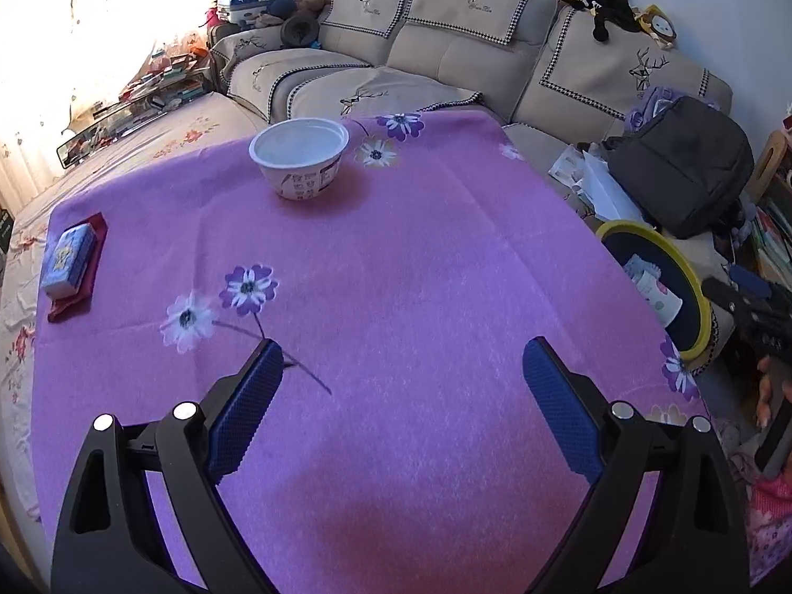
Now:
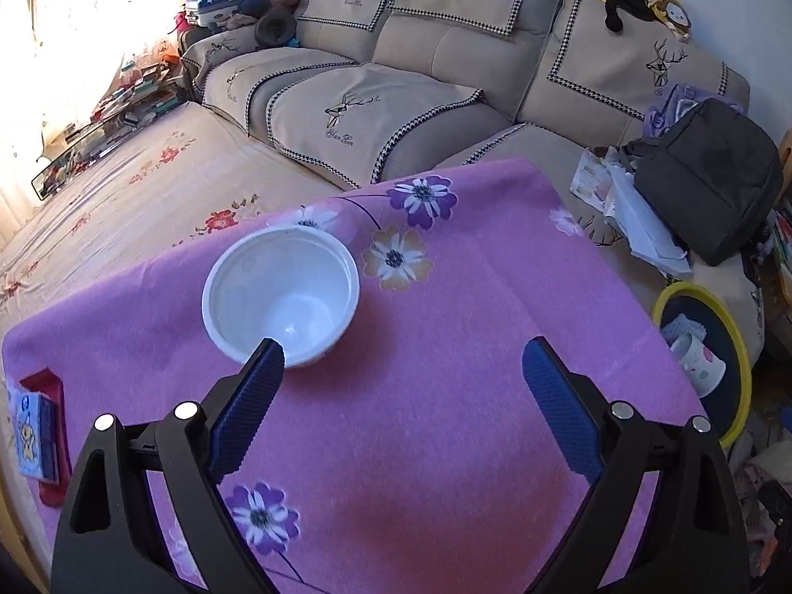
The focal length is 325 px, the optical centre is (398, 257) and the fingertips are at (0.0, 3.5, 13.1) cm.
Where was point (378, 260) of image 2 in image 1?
[365, 154]
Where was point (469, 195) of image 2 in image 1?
[434, 125]
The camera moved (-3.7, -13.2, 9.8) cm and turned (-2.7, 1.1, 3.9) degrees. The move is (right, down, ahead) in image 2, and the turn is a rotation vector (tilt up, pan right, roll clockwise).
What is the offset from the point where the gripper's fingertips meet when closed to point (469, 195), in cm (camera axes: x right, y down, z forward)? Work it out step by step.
Same point in image 1: (434, 125)
Lens distortion: too large to triangulate
Depth by eye ≈ 27.6 cm
Right of the camera ≈ 6.2 cm
Down from the camera ≈ -5.4 cm
From the fingertips = (right, down, depth) − fingertips = (6.2, -5.4, 27.6) − (0.0, 3.5, 13.1) = (6.2, -8.9, 14.5) cm
Between the fingers? no
